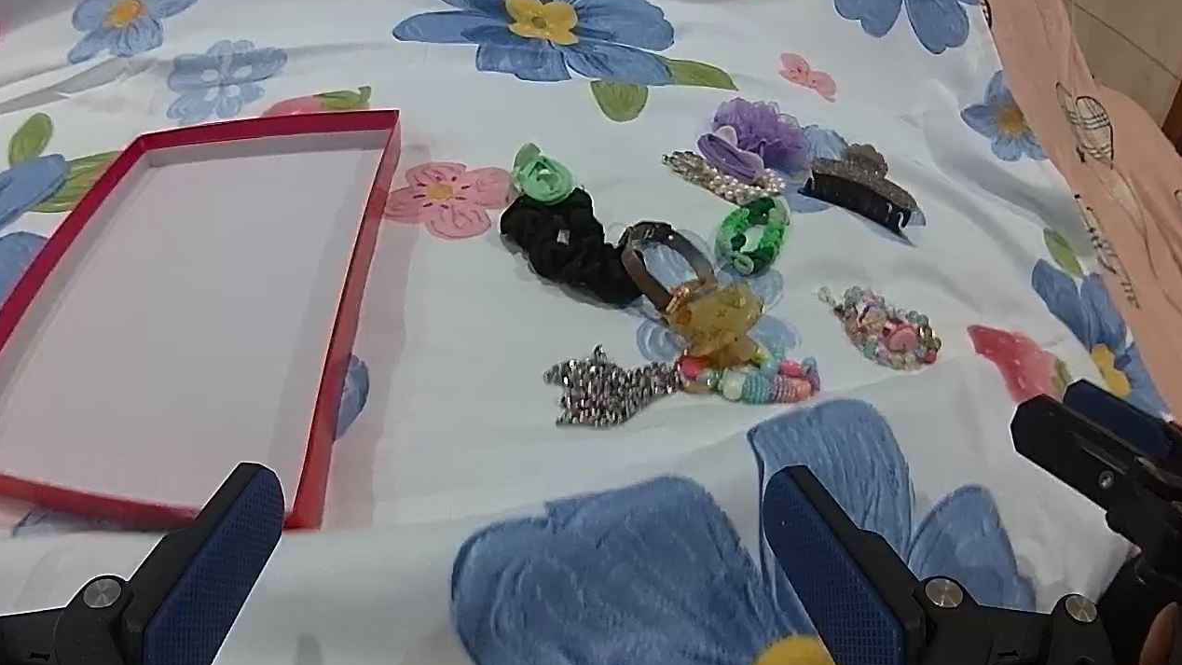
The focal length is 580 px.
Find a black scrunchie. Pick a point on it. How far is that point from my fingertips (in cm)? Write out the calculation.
Where the fingertips would meet: at (522, 456), depth ≈ 13.1 cm
Black scrunchie: at (562, 237), depth ≈ 31.0 cm
Ahead = object depth - fingertip depth = 31.0 - 13.1 = 17.9 cm
Right of the fingertips ≈ 2.1 cm
Down from the fingertips ≈ -7.2 cm
Distance = √(ahead² + right² + down²) = √(17.9² + 2.1² + (-7.2)²) = 19.4 cm
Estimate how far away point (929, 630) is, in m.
0.056
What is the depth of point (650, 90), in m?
0.460
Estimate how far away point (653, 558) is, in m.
0.170
